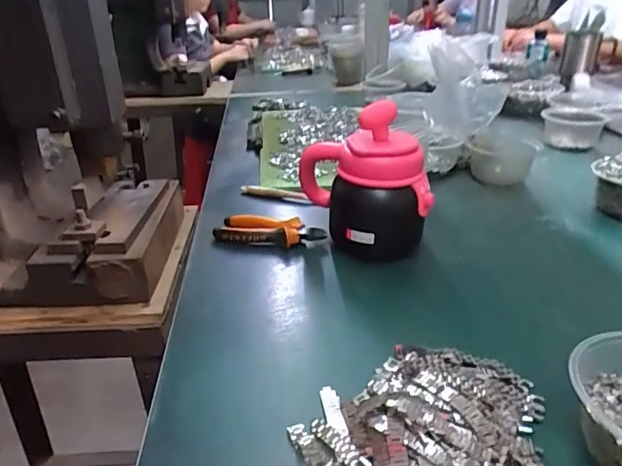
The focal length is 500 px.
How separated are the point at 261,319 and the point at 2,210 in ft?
1.096

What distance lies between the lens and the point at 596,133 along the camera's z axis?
963 mm

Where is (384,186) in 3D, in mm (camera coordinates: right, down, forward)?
(86, -55, 595)

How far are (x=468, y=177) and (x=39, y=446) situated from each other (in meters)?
1.052

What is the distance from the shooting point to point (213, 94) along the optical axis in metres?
1.691

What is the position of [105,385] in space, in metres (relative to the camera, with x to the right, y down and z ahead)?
(-0.518, 0.387, 1.217)

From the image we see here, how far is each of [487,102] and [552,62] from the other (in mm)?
791

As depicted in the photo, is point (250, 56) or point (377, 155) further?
point (250, 56)

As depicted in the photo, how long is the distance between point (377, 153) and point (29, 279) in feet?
1.360

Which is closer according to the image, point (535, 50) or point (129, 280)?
point (129, 280)

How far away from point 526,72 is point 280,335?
98.2 cm

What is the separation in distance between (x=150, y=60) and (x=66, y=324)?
112.5 centimetres

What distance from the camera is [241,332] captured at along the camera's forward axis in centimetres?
50.4

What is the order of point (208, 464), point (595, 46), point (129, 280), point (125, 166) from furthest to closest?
point (595, 46) > point (125, 166) > point (129, 280) > point (208, 464)

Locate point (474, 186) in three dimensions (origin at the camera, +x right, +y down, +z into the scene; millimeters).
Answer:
(267, -76, 840)

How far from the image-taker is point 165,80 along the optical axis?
164.5 cm

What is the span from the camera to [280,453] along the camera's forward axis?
37.7 centimetres

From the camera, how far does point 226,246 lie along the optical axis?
0.660 metres

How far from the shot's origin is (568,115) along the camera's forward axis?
0.998 metres

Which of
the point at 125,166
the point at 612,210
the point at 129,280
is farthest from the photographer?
the point at 612,210

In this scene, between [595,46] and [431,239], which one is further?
[595,46]

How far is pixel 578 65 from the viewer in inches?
48.66

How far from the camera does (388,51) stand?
1.412 meters
